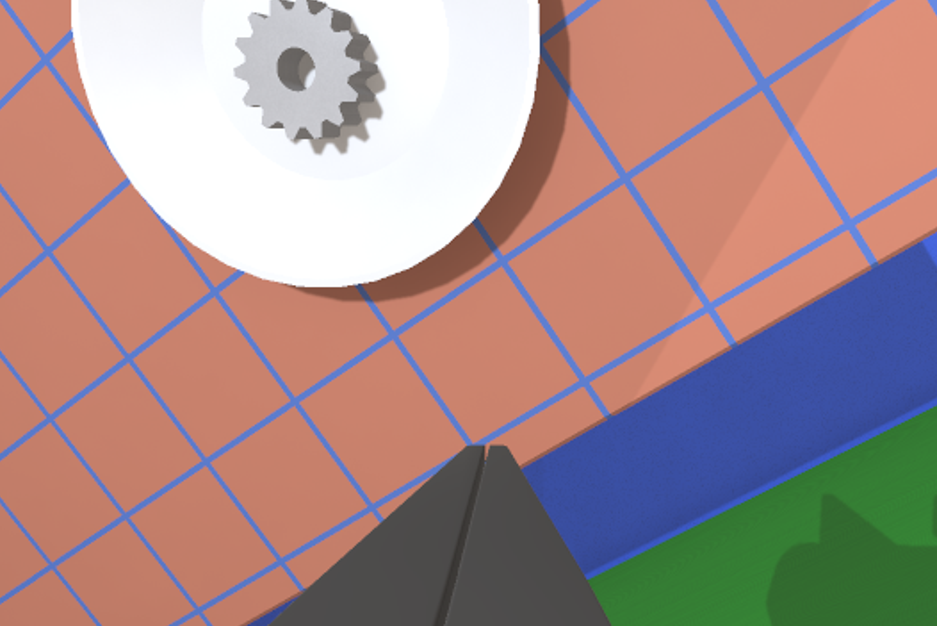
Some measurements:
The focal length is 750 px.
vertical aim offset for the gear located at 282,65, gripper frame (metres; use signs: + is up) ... 0.075
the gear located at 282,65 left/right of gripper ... left
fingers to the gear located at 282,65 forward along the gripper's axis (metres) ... 0.141
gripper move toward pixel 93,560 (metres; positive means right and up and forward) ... [-0.208, -0.145, 0.169]
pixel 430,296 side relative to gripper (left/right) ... left
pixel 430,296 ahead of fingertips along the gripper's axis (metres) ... 0.143
